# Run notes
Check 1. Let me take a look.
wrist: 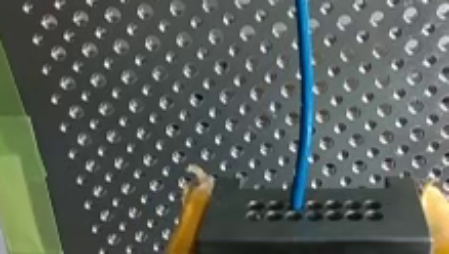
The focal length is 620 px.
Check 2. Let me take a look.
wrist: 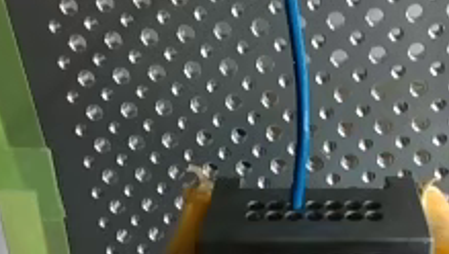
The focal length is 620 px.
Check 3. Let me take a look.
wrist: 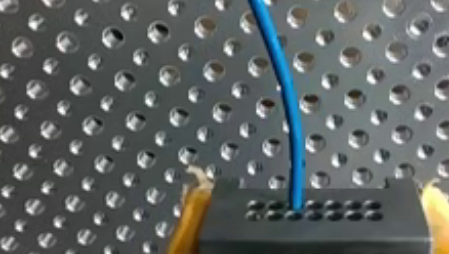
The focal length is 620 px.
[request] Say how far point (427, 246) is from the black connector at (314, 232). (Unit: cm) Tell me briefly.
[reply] approx 1.9cm
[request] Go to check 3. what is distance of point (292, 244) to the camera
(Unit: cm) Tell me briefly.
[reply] Close to 10.2cm.
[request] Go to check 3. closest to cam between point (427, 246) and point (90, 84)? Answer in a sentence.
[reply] Point (427, 246) is nearer.
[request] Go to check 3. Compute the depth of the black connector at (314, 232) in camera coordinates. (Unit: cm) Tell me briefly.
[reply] 10.4cm from the camera.
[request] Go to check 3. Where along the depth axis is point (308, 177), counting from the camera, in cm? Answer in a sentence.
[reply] The depth is 29.2cm.
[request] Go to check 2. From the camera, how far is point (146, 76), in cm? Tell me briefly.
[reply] Depth: 34.6cm.
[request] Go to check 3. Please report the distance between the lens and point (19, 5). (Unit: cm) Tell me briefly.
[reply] Around 27.3cm.
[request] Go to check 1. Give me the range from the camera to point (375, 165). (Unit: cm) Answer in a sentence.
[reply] I'd say 40.5cm.
